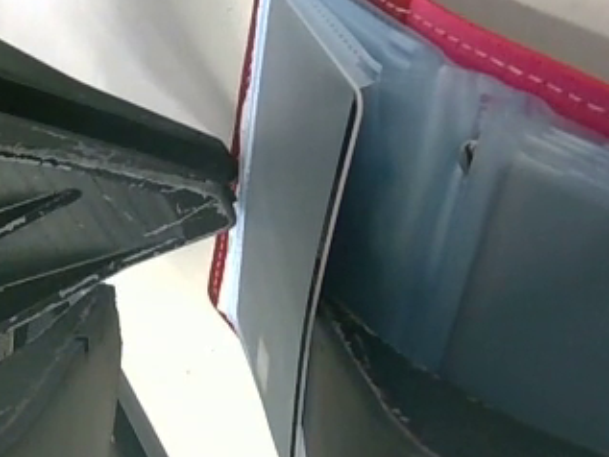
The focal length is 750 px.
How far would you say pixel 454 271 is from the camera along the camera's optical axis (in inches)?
4.94

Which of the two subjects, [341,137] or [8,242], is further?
[8,242]

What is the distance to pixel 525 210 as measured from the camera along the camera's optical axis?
0.113 metres

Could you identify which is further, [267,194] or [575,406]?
[267,194]

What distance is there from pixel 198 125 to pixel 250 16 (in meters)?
0.039

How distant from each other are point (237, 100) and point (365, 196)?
0.061 m

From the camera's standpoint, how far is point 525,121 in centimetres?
11.3

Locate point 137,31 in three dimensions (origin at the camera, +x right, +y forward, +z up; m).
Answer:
(-0.052, 0.225, 0.061)

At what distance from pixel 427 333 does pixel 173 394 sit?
137 millimetres

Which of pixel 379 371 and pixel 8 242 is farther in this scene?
pixel 8 242

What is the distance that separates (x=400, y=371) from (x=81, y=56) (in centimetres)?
20.8

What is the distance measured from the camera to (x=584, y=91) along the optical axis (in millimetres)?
108

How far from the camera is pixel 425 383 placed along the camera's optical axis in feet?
0.315

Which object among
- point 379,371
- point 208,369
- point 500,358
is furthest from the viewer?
point 208,369

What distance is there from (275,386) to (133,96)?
0.118 metres

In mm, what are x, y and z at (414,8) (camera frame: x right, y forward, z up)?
(18, 127, 37)

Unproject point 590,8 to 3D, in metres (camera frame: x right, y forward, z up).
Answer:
(0.039, 0.108, 0.031)

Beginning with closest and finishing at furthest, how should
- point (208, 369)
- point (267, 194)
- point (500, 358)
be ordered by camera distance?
point (500, 358) → point (267, 194) → point (208, 369)

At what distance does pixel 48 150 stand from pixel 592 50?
10.5cm

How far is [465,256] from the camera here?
123 mm

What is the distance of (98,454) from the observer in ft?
0.397

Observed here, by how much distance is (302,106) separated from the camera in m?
0.136

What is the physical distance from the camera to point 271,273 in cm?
15.7
